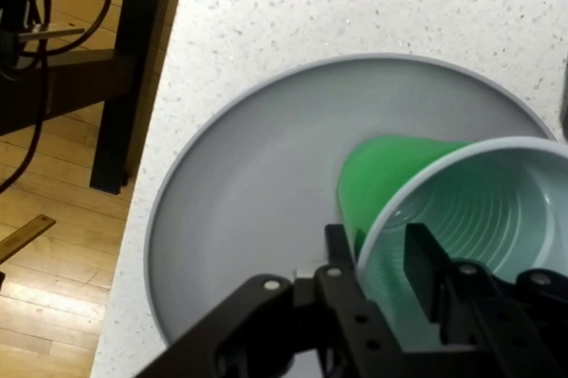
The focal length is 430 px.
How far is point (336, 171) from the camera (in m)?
0.249
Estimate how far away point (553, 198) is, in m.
0.167
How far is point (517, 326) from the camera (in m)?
0.092
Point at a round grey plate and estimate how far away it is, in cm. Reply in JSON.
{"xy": [246, 203], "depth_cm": 25.4}
